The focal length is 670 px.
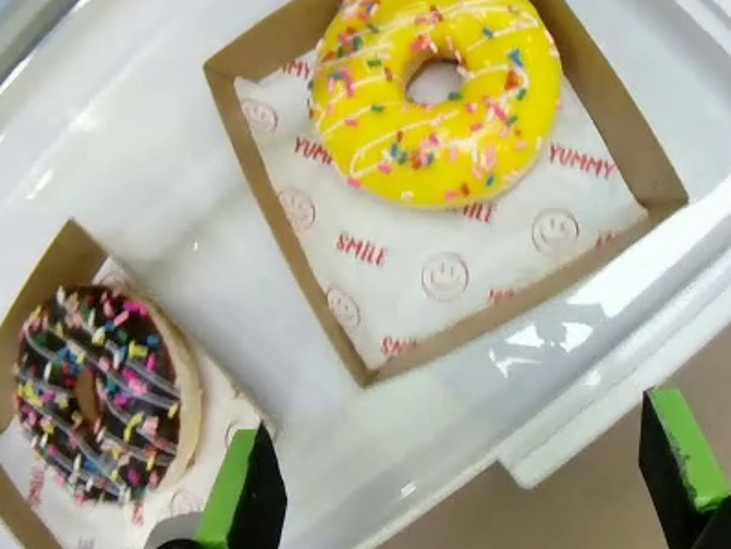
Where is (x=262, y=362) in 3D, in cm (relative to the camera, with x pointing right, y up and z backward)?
(-4.2, -3.6, -26.9)

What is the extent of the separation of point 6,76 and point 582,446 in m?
0.32

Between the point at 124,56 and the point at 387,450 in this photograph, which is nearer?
the point at 387,450

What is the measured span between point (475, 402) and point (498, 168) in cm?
8.7

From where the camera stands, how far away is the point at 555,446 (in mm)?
219

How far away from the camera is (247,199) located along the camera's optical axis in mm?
273

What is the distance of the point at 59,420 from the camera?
0.832ft

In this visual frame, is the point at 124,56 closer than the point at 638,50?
No

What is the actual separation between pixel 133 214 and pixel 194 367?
0.255ft

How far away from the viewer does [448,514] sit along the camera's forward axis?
0.830ft

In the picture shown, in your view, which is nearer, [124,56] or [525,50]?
[525,50]

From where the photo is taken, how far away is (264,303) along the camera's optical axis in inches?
10.59

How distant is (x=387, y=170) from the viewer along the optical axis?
227 mm

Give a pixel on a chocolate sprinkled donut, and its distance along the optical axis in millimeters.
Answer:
(96, 395), 249 millimeters

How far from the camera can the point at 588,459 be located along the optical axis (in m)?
0.24

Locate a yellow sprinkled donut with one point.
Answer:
(435, 85)

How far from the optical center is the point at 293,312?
0.871ft

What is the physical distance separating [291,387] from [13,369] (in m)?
0.13

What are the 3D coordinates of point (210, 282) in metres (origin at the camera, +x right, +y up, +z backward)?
(-0.065, -0.004, -0.276)
